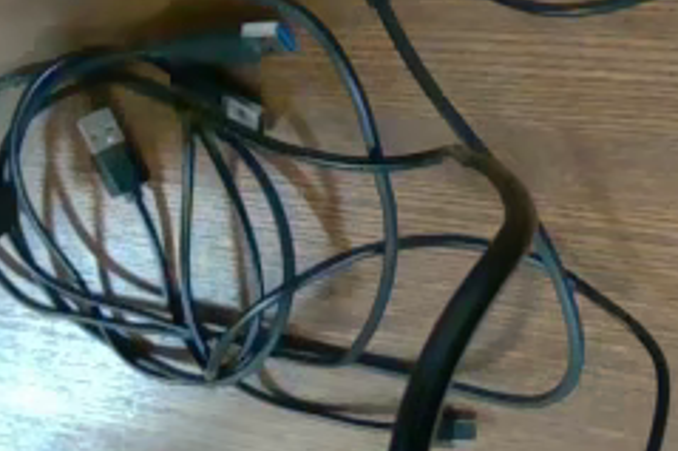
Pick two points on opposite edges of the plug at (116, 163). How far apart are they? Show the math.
Actual size ≈ 3.2 cm
Edge pixels: (91, 112), (132, 193)
Apparent size = √((132 - 91)² + (193 - 112)²) = 91 px
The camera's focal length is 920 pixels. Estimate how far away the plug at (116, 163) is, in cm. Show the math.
Depth = focal length × actual size / apparent size = 920 × 3.2 / 91 = 32.4 cm
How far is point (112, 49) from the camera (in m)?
0.31
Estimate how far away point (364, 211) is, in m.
0.29
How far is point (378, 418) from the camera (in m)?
0.32
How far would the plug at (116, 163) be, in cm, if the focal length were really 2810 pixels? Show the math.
Depth = focal length × actual size / apparent size = 2810 × 3.2 / 91 = 98.8 cm
